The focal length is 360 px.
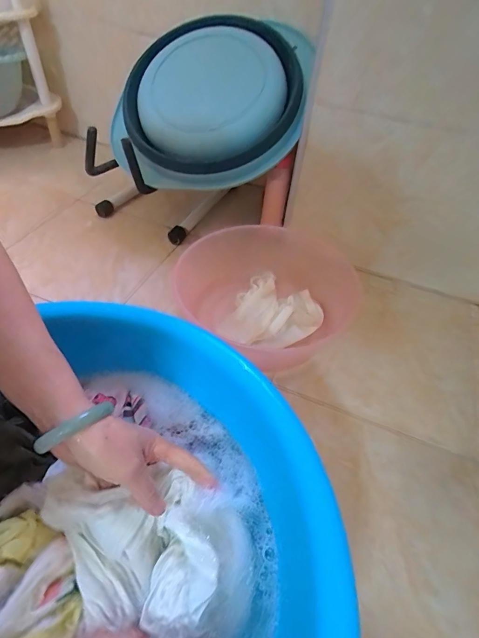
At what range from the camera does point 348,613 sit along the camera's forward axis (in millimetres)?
246

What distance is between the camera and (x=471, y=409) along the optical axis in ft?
1.809

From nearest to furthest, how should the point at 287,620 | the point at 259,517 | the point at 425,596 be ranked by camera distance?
the point at 287,620 → the point at 259,517 → the point at 425,596

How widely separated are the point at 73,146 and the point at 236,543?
42.36 inches

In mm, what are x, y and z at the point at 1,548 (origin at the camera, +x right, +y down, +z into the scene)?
(-203, 196, 308)

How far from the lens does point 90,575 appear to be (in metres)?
0.321

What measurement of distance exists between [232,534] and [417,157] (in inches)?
23.83

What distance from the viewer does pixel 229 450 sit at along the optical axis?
38.8 cm

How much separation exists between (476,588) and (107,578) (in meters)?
0.392

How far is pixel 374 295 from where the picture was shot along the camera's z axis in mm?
692

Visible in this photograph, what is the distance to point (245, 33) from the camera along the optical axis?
674mm

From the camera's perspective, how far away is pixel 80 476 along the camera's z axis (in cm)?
34.5

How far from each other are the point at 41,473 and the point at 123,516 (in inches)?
4.05

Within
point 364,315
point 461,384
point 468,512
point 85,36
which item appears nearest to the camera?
point 468,512

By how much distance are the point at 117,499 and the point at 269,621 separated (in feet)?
0.538

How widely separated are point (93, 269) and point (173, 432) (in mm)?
445

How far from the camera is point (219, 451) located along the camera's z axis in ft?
1.269

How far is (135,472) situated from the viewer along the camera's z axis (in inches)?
12.09

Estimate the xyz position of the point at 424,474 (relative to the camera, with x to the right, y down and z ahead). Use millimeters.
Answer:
(246, 207, 481)

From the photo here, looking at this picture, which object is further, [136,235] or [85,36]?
[85,36]

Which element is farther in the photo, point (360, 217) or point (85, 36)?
point (85, 36)

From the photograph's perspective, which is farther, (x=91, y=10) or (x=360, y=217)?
(x=91, y=10)

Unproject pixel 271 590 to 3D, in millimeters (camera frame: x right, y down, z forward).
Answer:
(28, 238, 316)
